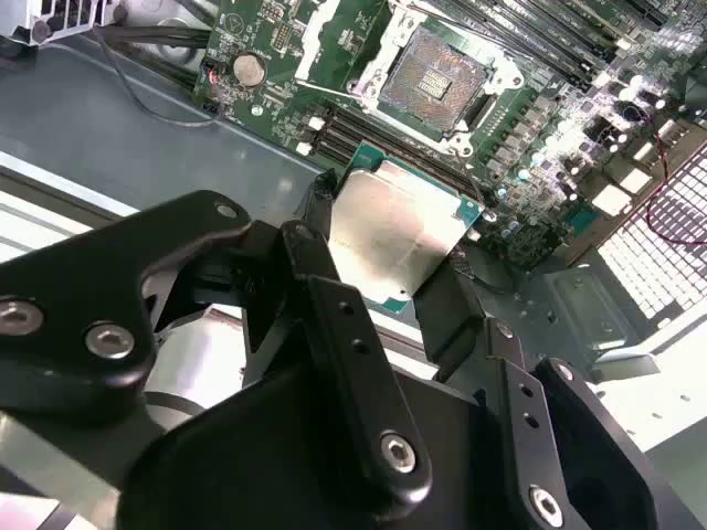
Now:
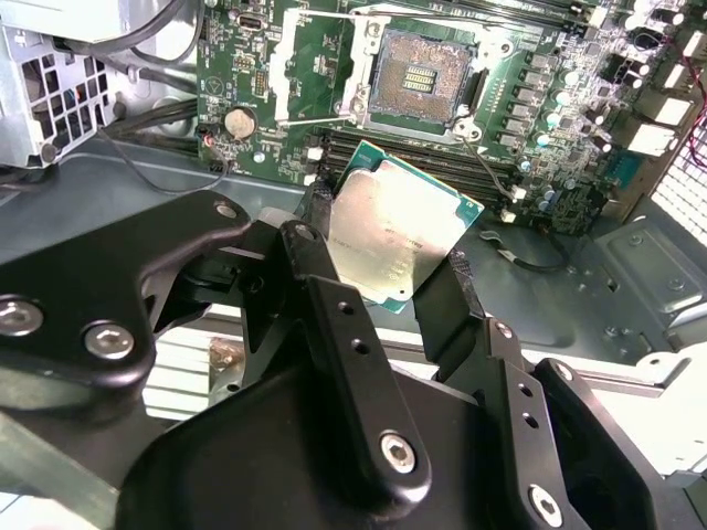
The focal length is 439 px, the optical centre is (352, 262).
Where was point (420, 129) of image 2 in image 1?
[419, 131]
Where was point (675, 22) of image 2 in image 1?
[657, 106]
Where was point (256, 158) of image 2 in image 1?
[254, 110]
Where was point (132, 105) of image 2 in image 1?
[134, 14]
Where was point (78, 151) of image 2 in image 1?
[65, 43]
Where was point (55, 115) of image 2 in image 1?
out of view
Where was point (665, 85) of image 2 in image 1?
[634, 157]
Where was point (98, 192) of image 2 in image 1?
[80, 93]
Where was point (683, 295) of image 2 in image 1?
[610, 337]
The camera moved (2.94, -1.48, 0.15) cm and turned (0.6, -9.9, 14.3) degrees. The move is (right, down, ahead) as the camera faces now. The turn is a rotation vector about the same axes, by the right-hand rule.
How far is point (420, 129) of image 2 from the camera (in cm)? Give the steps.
Same point in image 1: (419, 131)
Lens distortion: small
With the camera's turn undone = (419, 131) rotated by (-0.6, 9.9, -14.3) degrees = (463, 109)
Disparity in x = 463 - 420 = 43 px
Pixels from centre = 463 - 352 = 111 px
Depth = (focal length × move right - pixels from centre × move ahead) / disparity = (439 × 2.94 - 111 × 0.15) / 43 = (1290.66 - 16.65) / 43 = 1274.01 / 43 = 29.6 cm
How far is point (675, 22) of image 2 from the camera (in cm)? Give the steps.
Same point in image 1: (657, 106)
Lens distortion: small
With the camera's turn undone = (657, 106) rotated by (-0.6, 9.9, -14.3) degrees = (725, -1)
Disparity in x = 725 - 675 = 50 px
Pixels from centre = 725 - 352 = 373 px
Depth = (focal length × move right - pixels from centre × move ahead) / disparity = (439 × 2.94 - 373 × 0.15) / 50 = (1290.66 - 55.95) / 50 = 1234.71 / 50 = 24.7 cm
